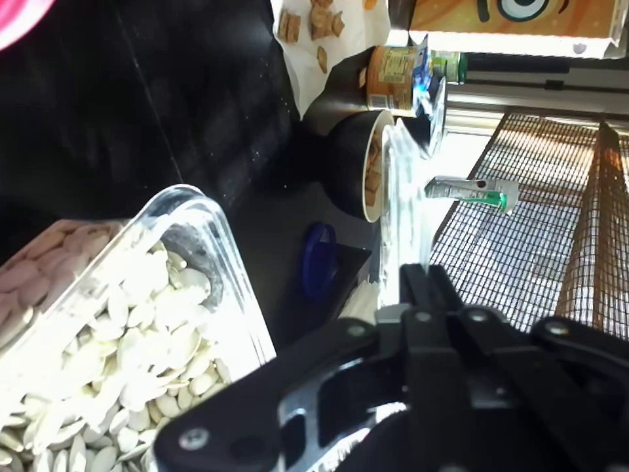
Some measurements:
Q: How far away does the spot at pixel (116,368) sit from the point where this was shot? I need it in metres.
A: The camera is 0.218 metres from the spot at pixel (116,368).
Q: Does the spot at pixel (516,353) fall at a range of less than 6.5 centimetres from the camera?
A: No
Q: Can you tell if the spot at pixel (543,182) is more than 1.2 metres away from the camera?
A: Yes
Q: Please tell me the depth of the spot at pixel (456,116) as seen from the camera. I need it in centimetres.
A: About 279.7 centimetres from the camera.
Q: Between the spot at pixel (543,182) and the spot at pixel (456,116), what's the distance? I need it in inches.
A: Roughly 29.5 inches in a straight line.
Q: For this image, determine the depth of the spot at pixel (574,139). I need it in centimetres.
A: 247.3 centimetres, roughly.
